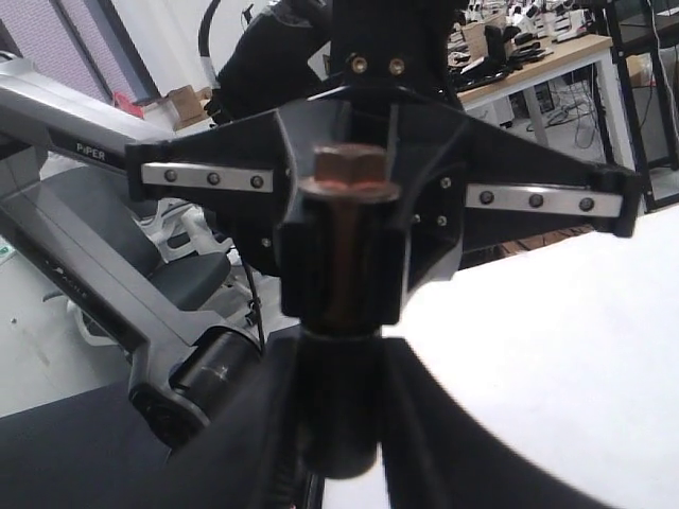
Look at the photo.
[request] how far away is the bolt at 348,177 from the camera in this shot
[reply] 9.4 centimetres
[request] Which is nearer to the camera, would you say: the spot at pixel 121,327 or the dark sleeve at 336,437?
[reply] the dark sleeve at 336,437
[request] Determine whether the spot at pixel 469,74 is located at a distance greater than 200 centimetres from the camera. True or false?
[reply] false
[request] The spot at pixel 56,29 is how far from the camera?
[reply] 319.8 centimetres
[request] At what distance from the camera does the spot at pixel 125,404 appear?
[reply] 76.7 centimetres
